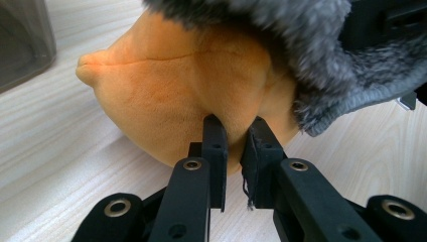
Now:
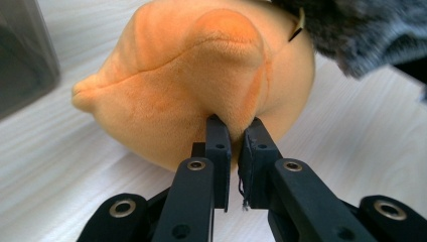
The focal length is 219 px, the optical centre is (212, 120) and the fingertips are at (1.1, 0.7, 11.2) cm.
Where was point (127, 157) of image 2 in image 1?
[121, 140]
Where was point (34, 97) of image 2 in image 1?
[29, 75]
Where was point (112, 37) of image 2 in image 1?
[110, 20]
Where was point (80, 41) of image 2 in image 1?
[76, 21]
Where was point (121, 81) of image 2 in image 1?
[128, 63]
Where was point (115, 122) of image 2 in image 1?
[113, 101]
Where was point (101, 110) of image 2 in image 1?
[102, 86]
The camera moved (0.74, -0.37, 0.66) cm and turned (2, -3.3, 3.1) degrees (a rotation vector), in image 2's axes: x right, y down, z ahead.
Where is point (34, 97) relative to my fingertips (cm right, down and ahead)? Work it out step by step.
In image 1: (29, 75)
Lens distortion: small
Corrected for the turn = (29, 75) rotated by (-2, 3.3, -3.1) degrees = (49, 94)
Parallax in x = 49 - 34 = 15 px
Pixels from centre = 49 - 212 = -163 px
Depth = (focal length * move right - pixels from centre * move ahead) / parallax = (219 * 0.74 - (-163) * 0.66) / 15 = (162.06 - (-107.58)) / 15 = 269.64 / 15 = 18.0 cm
Right of the camera ≈ -14.8 cm
Down from the camera ≈ -1.9 cm
From the fingertips = (right, down, depth) - fingertips = (-14.8, -1.9, 18.0) - (1.1, 0.7, 11.2) = (-15.9, -2.6, 6.8) cm
Is that point where the fingertips would close? no
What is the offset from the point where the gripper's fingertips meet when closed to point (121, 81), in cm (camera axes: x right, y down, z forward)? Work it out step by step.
In image 1: (128, 63)
Lens distortion: small
Corrected for the turn = (128, 63) rotated by (-2, 3.3, -3.1) degrees = (140, 76)
Parallax in x = 140 - 121 = 19 px
Pixels from centre = 140 - 212 = -72 px
Depth = (focal length * move right - pixels from centre * move ahead) / parallax = (219 * 0.74 - (-72) * 0.66) / 19 = (162.06 - (-47.52)) / 19 = 209.58 / 19 = 11.0 cm
Right of the camera = (x - centre x) * depth / focal length = (121 - 212) * 11.0 / 219 = -4.6 cm
Down from the camera = (y - centre y) * depth / focal length = (81 - 120) * 11.0 / 219 = -2.0 cm
From the fingertips = (right, down, depth) - fingertips = (-4.6, -2.0, 11.0) - (1.1, 0.7, 11.2) = (-5.7, -2.7, -0.2) cm
Is that point where the fingertips would close? no
